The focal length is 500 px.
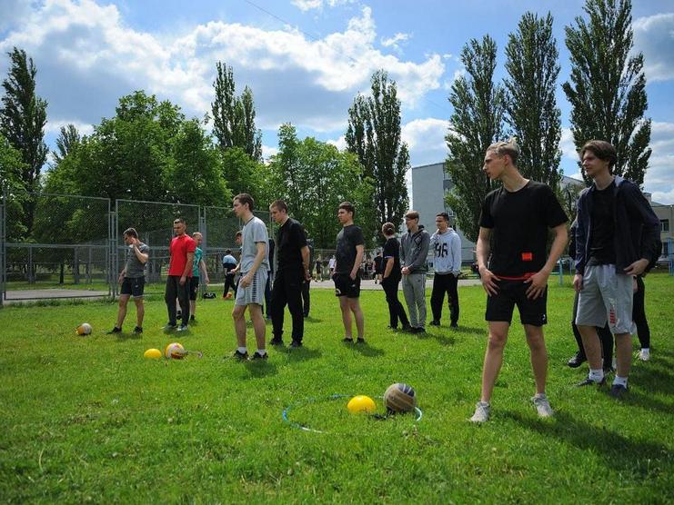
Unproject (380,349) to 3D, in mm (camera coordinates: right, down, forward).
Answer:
(635, 1411, 7334)

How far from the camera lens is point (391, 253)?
30.1 ft

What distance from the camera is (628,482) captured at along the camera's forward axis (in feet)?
9.38

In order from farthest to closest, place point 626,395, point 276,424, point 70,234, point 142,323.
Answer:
point 70,234 → point 142,323 → point 626,395 → point 276,424

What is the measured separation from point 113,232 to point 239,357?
41.9 ft

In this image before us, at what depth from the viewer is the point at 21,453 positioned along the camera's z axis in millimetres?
3346

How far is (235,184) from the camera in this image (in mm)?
40408

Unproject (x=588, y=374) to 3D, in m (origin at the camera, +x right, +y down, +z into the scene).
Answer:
(2.75, 1.34, 5.53)

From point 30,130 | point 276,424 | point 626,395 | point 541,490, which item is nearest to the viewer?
point 541,490

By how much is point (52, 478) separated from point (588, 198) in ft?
16.1

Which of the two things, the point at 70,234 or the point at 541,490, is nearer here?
the point at 541,490

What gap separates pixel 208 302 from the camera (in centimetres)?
1664

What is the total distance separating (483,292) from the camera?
18520 mm

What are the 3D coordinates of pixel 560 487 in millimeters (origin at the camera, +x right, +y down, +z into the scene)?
(1249, 1313, 2817)

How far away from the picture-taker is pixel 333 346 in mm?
7636

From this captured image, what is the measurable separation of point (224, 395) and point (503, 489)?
2876 mm

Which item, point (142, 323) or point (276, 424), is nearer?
point (276, 424)

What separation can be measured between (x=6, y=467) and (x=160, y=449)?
902 millimetres

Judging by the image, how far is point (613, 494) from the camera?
2726 mm

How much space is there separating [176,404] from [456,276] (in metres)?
6.46

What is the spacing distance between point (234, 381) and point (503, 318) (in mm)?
2951

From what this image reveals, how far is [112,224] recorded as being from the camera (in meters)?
17.5

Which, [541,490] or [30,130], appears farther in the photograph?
[30,130]
